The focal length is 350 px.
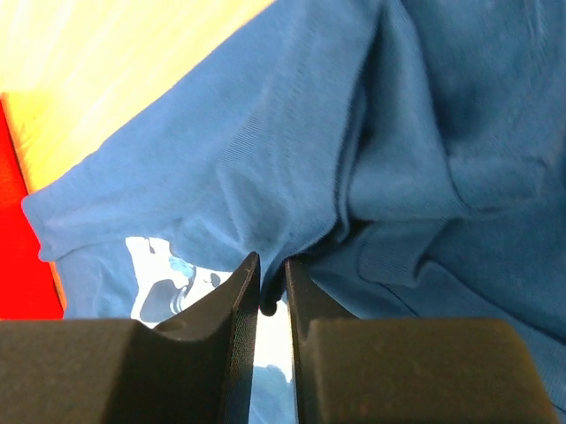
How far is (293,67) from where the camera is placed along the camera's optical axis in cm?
11.8

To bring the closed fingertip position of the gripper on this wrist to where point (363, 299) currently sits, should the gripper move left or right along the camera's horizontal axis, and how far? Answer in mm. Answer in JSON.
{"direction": "right", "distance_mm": 38}

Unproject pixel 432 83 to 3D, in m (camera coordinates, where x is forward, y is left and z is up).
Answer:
(0.116, -0.049, 0.044)

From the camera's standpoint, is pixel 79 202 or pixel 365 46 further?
pixel 79 202

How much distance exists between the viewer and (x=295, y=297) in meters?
0.094

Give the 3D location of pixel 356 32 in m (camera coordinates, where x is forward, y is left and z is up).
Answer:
(0.111, -0.023, 0.059)

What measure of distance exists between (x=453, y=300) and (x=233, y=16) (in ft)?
0.544

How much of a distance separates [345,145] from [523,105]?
0.053m

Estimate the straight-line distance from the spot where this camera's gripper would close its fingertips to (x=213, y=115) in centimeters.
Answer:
8.7

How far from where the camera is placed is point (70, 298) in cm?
47.8

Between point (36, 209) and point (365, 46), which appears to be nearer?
point (365, 46)

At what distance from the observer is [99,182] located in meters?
0.298

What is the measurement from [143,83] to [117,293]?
0.216 m

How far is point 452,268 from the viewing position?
0.410ft

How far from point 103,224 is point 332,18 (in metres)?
0.276

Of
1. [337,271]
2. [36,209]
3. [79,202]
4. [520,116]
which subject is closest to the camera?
[520,116]

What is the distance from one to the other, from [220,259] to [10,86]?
471 mm

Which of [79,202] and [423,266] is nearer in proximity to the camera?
[423,266]

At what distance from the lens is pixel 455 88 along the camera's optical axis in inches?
4.45

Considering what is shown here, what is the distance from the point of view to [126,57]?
0.824 feet

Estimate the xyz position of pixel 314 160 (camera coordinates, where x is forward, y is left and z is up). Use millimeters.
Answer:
(123, -10, 19)

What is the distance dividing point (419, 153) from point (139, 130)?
19.2 cm

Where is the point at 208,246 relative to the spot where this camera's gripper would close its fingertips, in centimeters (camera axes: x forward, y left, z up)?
(5.4, 3.9, 0.1)

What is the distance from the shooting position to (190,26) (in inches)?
7.78

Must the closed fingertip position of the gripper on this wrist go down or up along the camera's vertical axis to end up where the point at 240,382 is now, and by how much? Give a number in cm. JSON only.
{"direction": "down", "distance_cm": 2.3}

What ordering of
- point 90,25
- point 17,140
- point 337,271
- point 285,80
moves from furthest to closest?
point 17,140, point 90,25, point 337,271, point 285,80

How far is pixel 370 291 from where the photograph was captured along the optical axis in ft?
0.470
